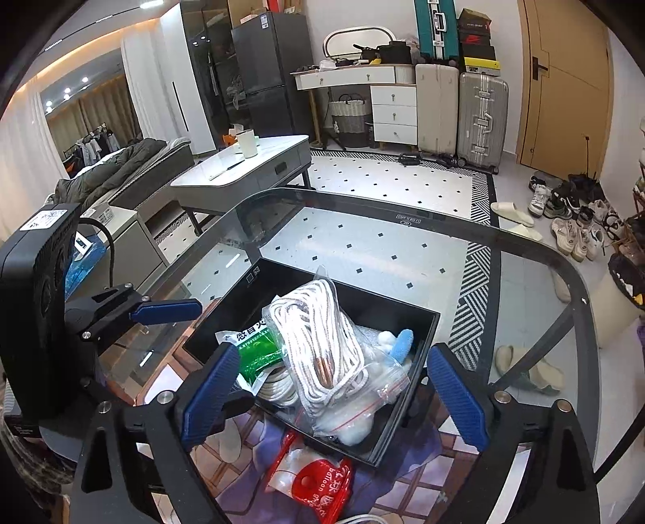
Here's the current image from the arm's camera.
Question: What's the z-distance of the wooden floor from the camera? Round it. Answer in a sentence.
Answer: This photo doesn't show any wooden floor.

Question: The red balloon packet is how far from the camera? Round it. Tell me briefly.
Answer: Close to 14cm.

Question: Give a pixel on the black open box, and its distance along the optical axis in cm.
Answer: (427, 334), 18cm

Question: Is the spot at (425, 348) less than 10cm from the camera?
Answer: No

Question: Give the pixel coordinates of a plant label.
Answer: I can't find the plant label in this picture.

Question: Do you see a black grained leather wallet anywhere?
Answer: No

